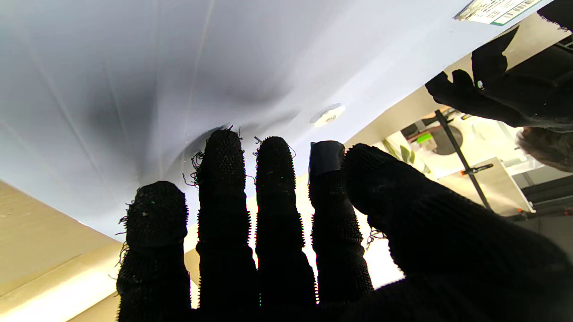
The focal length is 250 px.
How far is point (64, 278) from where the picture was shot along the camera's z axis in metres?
0.37

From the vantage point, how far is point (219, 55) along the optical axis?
0.256 feet

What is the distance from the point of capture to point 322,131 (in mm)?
216

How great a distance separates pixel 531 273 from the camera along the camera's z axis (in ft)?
0.14

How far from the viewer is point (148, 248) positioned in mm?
82

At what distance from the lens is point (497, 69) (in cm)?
18.4

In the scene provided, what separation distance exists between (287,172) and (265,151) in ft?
0.04

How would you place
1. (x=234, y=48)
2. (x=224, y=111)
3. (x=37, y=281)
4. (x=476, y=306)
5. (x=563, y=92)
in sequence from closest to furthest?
(x=476, y=306) → (x=234, y=48) → (x=224, y=111) → (x=563, y=92) → (x=37, y=281)

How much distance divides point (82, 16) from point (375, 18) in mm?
93

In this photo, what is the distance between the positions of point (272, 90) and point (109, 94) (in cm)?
6.0

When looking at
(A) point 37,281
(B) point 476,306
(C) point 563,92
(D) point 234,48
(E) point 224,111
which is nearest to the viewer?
(B) point 476,306

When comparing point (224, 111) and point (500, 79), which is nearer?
point (224, 111)

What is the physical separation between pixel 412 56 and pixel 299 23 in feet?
0.35

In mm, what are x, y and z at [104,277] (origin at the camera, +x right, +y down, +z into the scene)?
(-285, 188, 389)

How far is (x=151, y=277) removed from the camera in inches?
3.21

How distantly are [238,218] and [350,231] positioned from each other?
50mm

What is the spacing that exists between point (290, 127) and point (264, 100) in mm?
55

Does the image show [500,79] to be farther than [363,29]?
Yes

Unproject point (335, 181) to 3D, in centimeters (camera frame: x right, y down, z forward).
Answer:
(2.4, 0.9, 11.2)

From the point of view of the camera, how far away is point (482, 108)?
21.0 centimetres

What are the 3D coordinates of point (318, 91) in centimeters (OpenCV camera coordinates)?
(2.0, -3.8, 13.2)

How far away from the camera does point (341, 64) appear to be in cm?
11.5

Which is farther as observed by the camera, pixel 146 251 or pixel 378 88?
pixel 378 88
